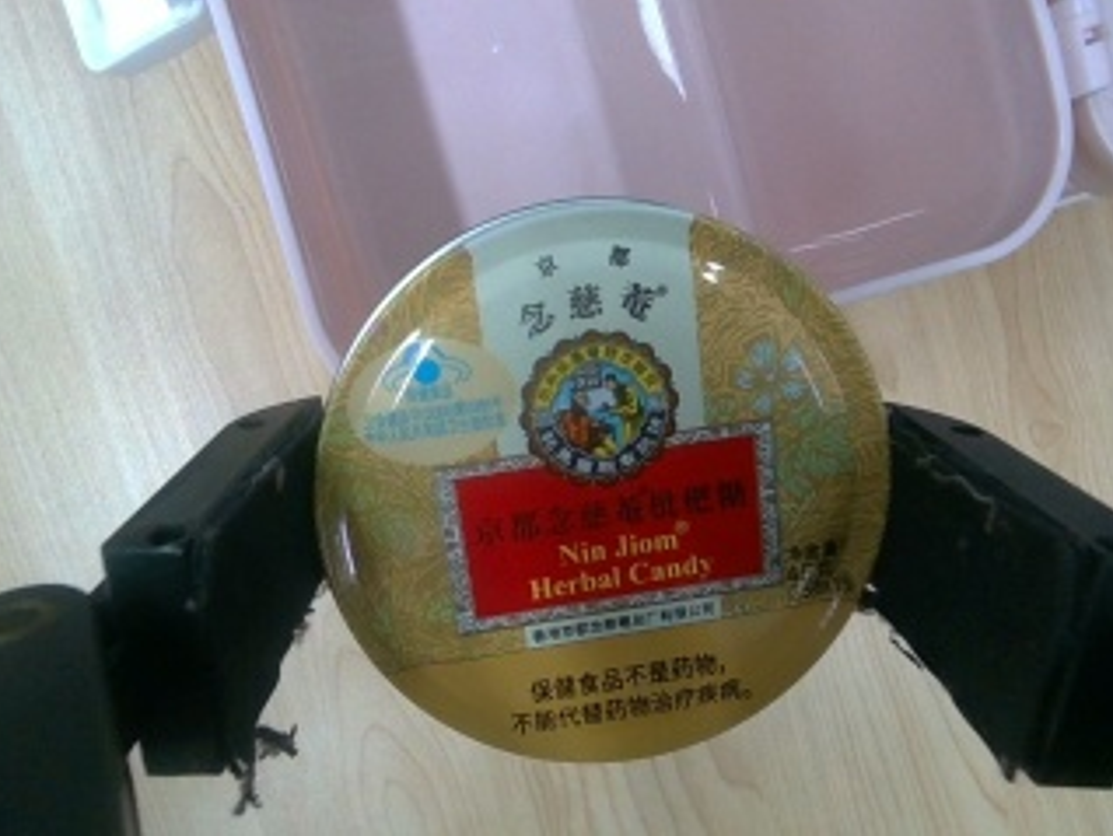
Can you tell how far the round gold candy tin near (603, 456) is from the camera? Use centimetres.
8.2 cm
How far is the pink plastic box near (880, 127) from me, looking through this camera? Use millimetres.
197 mm
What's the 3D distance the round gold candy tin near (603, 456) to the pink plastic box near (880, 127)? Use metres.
0.163 m
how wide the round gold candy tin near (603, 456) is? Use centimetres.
6.4 cm
